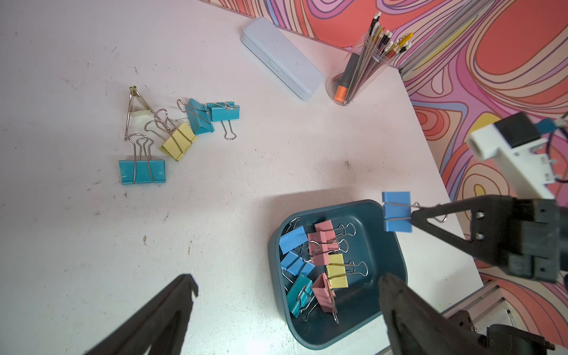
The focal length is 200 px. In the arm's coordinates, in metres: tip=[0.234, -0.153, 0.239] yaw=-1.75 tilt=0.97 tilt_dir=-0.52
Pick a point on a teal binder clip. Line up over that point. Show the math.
Teal binder clip: pixel (139, 172)
Where the gripper would land: (216, 275)
Gap right in the picture ≈ -0.121 m
Gap up in the picture ≈ 0.123 m
Picture right, in the arm's axes = (cos(yaw), sin(yaw)) = (cos(-1.75), sin(-1.75)) = (-0.178, -0.984)
Picture up, in the arm's axes = (-sin(yaw), cos(yaw)) = (0.984, -0.178)
Move = gap right × picture right + gap up × picture up = -0.121 × (-0.178, -0.984) + 0.123 × (0.984, -0.178) = (0.143, 0.097) m
Target = tip + move = (0.234, -0.153) + (0.143, 0.097) = (0.377, -0.056) m
Length of the move = √(0.143² + 0.097²) = 0.173 m
Lined up already (within 0.02 m)? 0.173 ≥ 0.02, so no
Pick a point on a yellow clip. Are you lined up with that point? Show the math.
Yellow clip: pixel (336, 270)
Where the gripper would land: (216, 275)
Gap right in the picture ≈ 0.193 m
Gap up in the picture ≈ 0.006 m
Picture right, in the arm's axes = (cos(yaw), sin(yaw)) = (cos(-1.75), sin(-1.75)) = (-0.178, -0.984)
Picture up, in the arm's axes = (-sin(yaw), cos(yaw)) = (0.984, -0.178)
Move = gap right × picture right + gap up × picture up = 0.193 × (-0.178, -0.984) + 0.006 × (0.984, -0.178) = (-0.028, -0.191) m
Target = tip + move = (0.234, -0.153) + (-0.028, -0.191) = (0.206, -0.344) m
Length of the move = √((-0.028)² + (-0.191)²) = 0.193 m
Lined up (within 0.02 m)? 0.193 ≥ 0.02, so no
